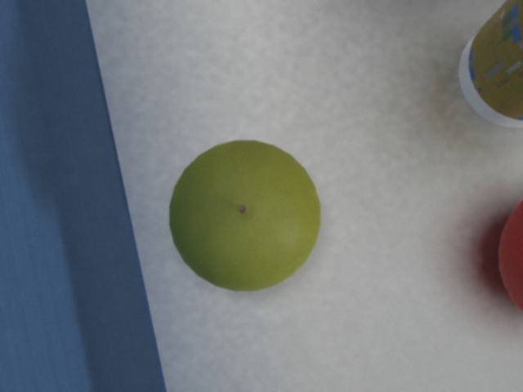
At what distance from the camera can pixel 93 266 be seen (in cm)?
36.8

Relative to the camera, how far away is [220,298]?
300mm

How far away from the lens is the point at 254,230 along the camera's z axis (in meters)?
0.25

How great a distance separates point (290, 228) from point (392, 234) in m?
0.07

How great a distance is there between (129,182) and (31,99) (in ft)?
0.22

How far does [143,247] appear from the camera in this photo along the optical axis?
30.2 cm

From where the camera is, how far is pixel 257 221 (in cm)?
24.6

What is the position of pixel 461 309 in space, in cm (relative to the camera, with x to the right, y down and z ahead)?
(8.9, 5.1, 29.9)

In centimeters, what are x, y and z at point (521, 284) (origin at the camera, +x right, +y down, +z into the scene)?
(10.0, 3.4, 25.7)

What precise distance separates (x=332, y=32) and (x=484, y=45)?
0.233ft

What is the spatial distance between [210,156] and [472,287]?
13.4 centimetres

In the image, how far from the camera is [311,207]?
25.9 centimetres

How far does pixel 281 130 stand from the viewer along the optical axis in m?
0.31

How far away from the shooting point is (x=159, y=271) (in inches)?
11.84

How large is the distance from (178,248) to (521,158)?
0.16 m

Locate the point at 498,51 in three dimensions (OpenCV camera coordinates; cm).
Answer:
(9.2, -5.6, 25.8)

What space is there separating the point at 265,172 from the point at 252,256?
0.104ft

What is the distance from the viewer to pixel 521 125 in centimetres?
30.2
